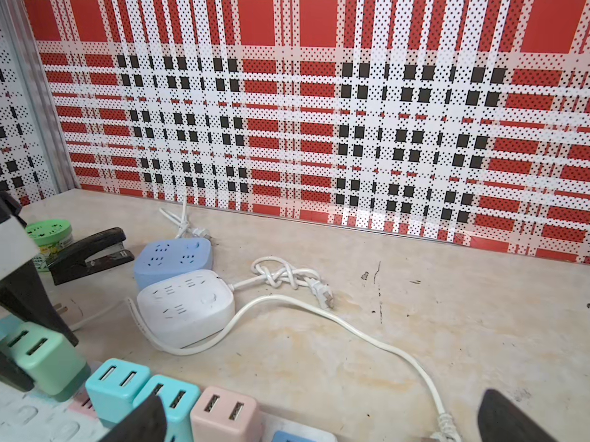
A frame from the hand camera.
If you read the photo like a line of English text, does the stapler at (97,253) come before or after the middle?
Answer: Before
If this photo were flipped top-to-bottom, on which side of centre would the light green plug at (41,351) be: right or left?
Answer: Left
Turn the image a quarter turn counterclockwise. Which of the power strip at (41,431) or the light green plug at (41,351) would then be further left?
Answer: The light green plug
